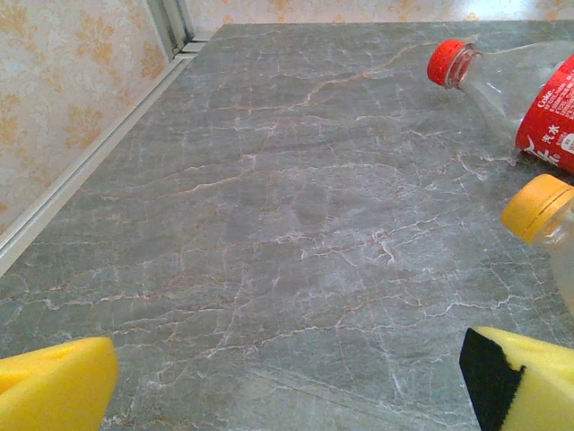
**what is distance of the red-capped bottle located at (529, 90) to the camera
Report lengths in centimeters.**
20.3 cm

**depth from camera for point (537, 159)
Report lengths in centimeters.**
22.4 cm

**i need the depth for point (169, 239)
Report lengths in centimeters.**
22.1 cm

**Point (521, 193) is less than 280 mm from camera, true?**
Yes

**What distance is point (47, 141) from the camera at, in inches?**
13.2 in

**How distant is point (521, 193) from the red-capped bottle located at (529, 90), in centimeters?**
8.6 cm

